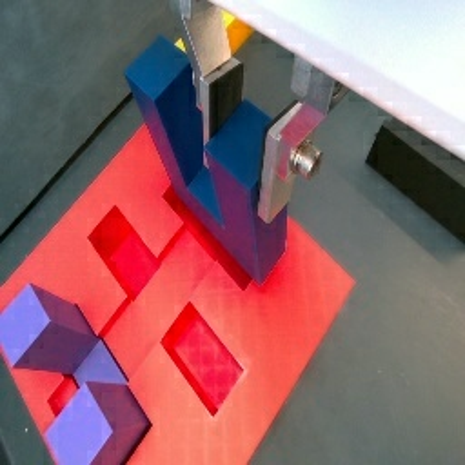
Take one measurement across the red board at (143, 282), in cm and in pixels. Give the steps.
Real size ≈ 23.1 cm
Edge pixels: (65, 214), (282, 402)
Size in the image = sqrt((282 - 65)^2 + (402 - 214)^2) = 287 px
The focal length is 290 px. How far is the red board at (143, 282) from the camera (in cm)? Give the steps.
Depth = focal length * real size / size in the image = 290 * 23.1 / 287 = 23.3 cm
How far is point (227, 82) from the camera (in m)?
0.14
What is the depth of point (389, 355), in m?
0.26
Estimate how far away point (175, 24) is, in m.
0.39
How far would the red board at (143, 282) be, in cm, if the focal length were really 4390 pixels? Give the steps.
Depth = focal length * real size / size in the image = 4390 * 23.1 / 287 = 353.3 cm
